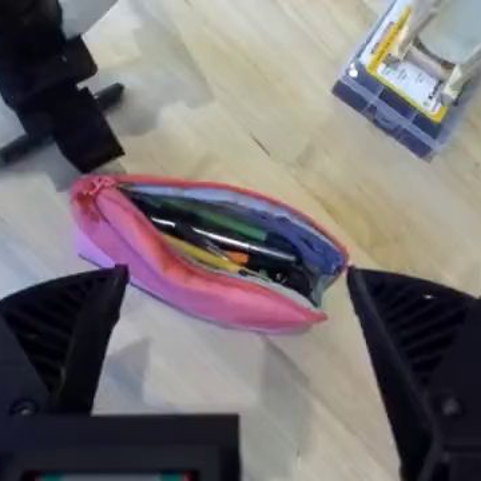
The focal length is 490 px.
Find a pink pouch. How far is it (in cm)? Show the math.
Pixel: (246, 302)
Opposite edges: (71, 202), (327, 288)
Apparent size = sqrt((327 - 71)^2 + (288 - 202)^2) = 270 px
True size: about 22.2 cm
Distance = focal length * true size / apparent size = 490 * 22.2 / 270 = 40.3 cm
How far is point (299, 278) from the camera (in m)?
0.424
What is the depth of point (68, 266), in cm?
41.9
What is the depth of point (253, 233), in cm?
43.2
